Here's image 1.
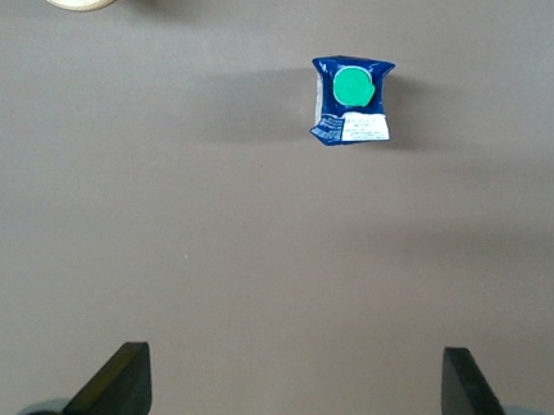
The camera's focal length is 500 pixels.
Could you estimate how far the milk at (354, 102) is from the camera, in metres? 0.394
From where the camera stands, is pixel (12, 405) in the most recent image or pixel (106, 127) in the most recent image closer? pixel (106, 127) in the most recent image
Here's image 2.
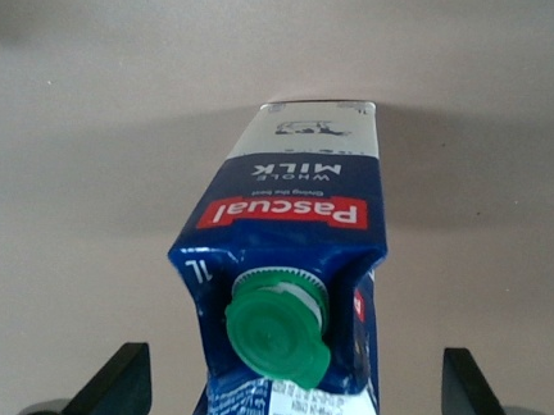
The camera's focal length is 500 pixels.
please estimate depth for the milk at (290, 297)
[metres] 0.144
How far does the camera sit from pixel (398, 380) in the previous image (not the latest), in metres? 0.667
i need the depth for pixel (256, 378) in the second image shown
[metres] 0.163
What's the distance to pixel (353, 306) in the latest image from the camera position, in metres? 0.154
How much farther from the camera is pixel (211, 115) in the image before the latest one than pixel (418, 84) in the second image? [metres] 0.311
